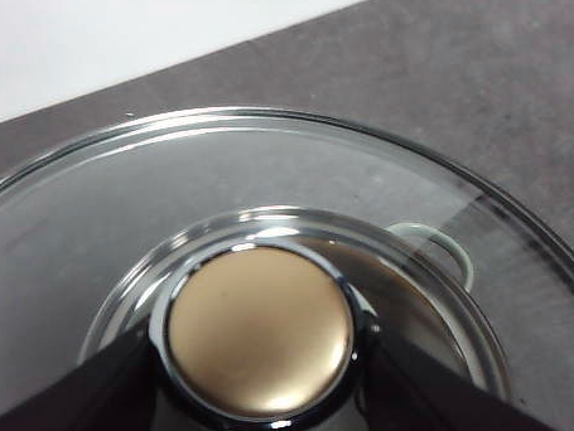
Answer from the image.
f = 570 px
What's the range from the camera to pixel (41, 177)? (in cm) Around 18.1 cm.
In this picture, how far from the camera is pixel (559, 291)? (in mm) It's about 182 mm away.
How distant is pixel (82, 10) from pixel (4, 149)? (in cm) approx 16.8 cm
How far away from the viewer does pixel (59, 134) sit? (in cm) Approximately 61.7 cm.
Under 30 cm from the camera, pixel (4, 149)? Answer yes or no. no
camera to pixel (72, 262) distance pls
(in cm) About 19.7 cm from the camera.
